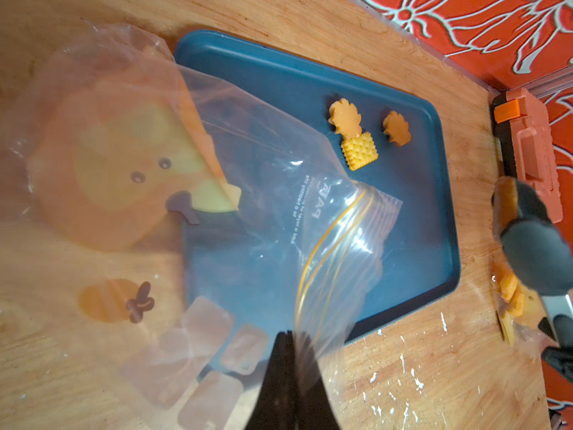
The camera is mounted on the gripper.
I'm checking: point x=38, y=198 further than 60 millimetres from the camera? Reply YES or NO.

YES

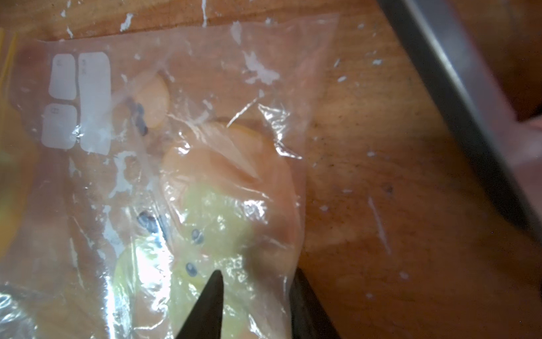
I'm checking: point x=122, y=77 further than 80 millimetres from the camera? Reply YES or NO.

YES

